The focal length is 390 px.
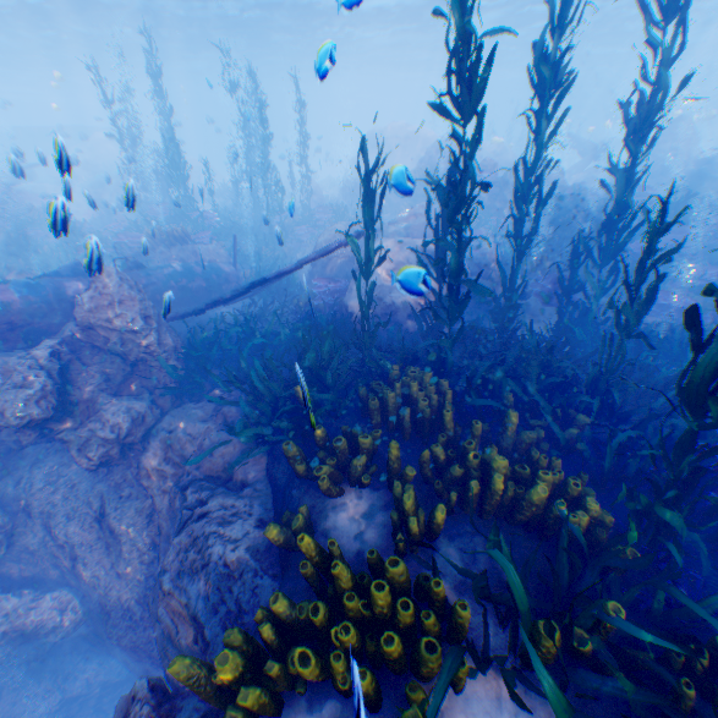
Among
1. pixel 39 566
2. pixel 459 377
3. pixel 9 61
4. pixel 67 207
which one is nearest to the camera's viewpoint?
pixel 67 207

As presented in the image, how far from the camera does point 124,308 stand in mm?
7168

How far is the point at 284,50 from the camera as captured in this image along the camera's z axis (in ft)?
129

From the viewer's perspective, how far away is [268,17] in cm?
2924

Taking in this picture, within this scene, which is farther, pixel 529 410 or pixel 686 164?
pixel 686 164

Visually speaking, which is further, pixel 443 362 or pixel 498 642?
pixel 443 362

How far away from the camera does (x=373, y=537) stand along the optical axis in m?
3.98

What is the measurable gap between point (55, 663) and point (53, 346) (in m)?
8.35

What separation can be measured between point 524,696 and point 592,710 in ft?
1.56

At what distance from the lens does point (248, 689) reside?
2553 mm

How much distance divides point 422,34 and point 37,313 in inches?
1628

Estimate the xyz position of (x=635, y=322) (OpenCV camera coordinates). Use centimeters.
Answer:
(341, -45, 497)

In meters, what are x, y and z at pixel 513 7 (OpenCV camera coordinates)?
(11.25, -25.79, 29.38)

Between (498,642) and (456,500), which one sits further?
(456,500)

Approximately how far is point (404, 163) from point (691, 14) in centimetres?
2751

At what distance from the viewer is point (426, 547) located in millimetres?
3504

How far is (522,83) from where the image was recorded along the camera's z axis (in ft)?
226

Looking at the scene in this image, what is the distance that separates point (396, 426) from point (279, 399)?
82.1 inches

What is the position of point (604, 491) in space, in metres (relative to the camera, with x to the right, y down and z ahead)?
(2.89, 1.56, 4.70)

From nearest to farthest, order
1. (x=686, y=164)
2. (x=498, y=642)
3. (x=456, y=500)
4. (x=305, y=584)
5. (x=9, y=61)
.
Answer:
(x=498, y=642)
(x=305, y=584)
(x=456, y=500)
(x=686, y=164)
(x=9, y=61)

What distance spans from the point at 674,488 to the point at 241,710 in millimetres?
4112

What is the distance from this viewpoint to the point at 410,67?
50778 mm

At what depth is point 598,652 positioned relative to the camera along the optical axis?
118 inches
